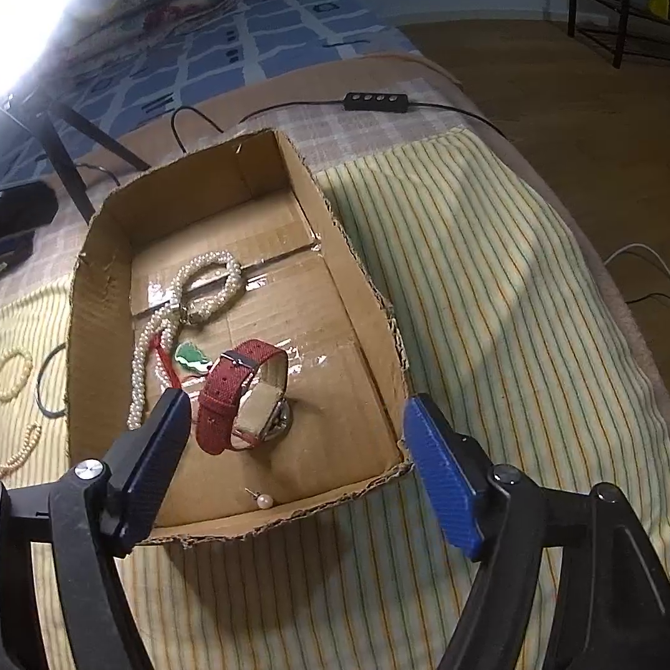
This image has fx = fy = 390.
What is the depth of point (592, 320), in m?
0.19
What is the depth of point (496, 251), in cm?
23.5
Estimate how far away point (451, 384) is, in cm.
20.0
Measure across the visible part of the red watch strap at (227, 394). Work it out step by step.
Real span ≈ 6.0 cm
Edge pixels: (198, 444), (261, 340)
Apparent span = √((261 − 198)² + (444 − 340)²) = 122 px
